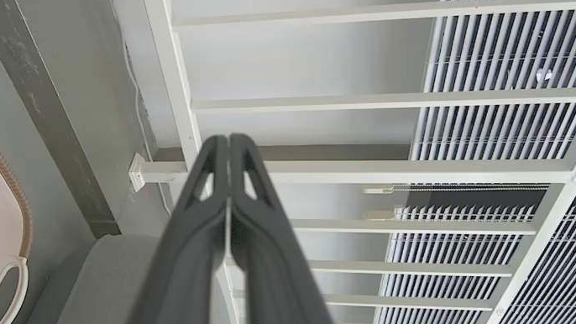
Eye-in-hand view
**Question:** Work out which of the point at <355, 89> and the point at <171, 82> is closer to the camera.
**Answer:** Going with the point at <171, 82>.

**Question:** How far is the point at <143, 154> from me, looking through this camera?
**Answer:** Close to 105.6 centimetres.

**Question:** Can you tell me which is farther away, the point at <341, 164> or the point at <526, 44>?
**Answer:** The farther one is the point at <341, 164>.

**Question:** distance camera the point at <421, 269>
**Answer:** That's 118.7 centimetres.

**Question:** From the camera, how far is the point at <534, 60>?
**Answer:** 80.4 centimetres, roughly.

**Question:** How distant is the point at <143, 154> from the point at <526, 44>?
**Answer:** About 87.0 centimetres apart.

